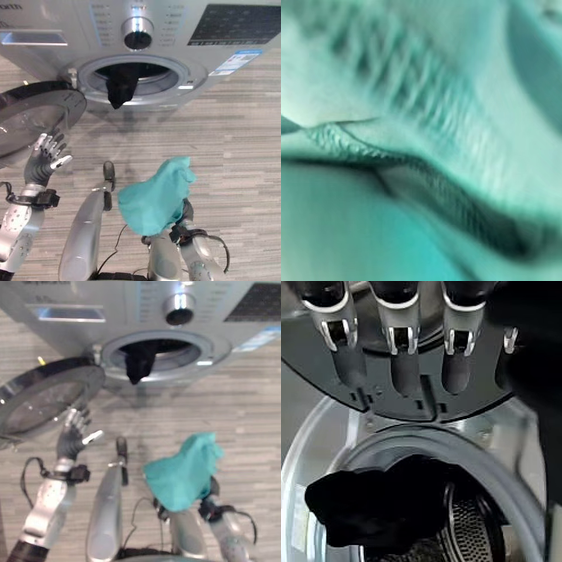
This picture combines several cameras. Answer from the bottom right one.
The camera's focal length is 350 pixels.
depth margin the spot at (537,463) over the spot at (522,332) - 23.5cm.
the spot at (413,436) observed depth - 39.2cm.
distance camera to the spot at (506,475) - 31.9cm.
